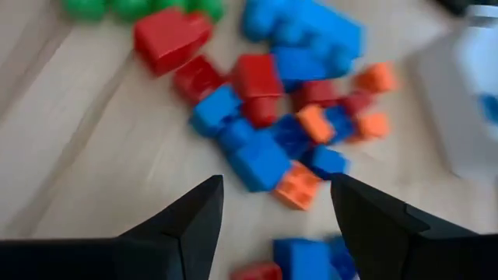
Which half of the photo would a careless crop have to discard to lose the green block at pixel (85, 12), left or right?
left
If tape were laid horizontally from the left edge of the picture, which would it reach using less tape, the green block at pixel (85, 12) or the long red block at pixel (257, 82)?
the green block
